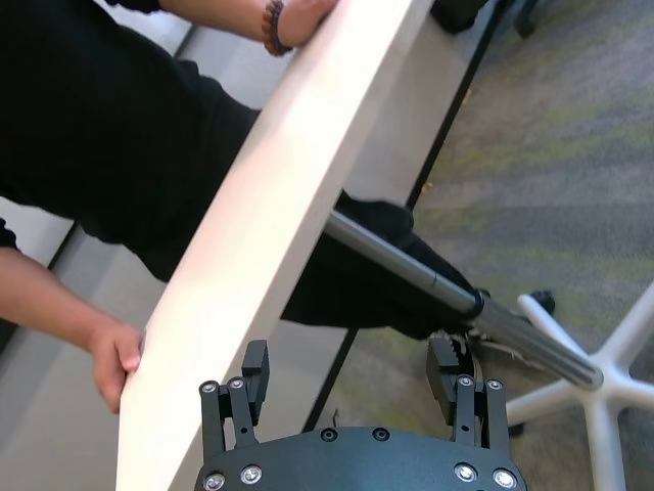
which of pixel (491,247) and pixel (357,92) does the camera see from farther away pixel (491,247)
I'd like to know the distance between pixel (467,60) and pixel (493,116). 42 cm
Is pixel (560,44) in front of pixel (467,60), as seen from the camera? yes
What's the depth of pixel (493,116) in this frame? 172 cm
